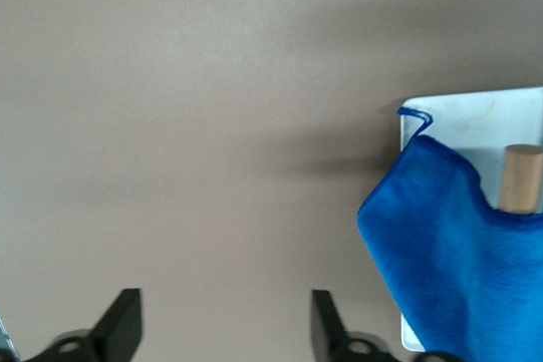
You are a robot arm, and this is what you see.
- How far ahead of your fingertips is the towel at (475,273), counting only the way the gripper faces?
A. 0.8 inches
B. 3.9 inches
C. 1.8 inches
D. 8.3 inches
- C
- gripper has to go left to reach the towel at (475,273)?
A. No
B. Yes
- A
